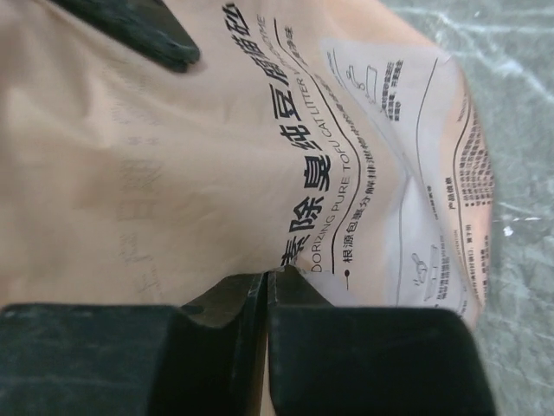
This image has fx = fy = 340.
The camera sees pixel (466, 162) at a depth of 7.4 inches.
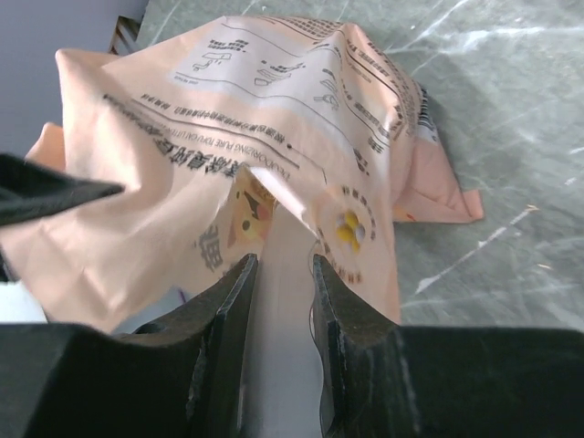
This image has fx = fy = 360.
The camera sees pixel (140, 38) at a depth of 20.1 inches.
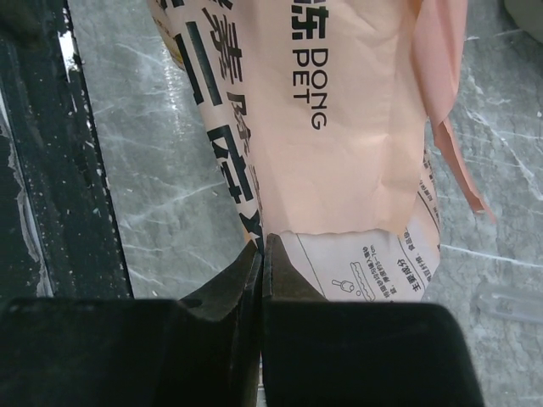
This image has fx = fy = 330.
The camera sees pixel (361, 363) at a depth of 1.2 inches.
